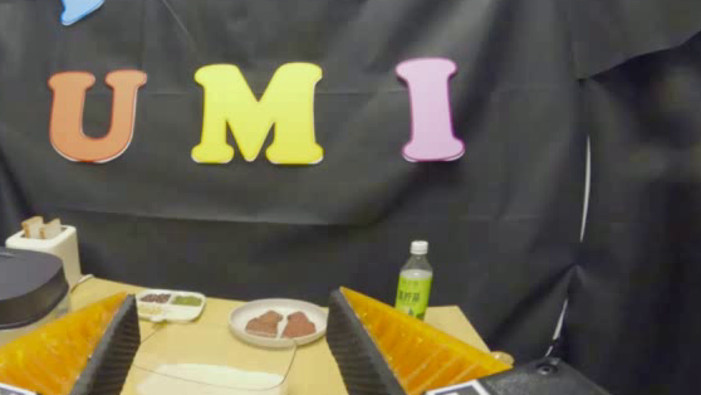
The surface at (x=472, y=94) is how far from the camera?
Roughly 1.057 m from the viewpoint.
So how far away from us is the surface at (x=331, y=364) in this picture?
Somewhere near 0.658 m.
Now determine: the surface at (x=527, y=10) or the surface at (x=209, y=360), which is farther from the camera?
The surface at (x=527, y=10).
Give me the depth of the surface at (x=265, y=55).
1.039 m.
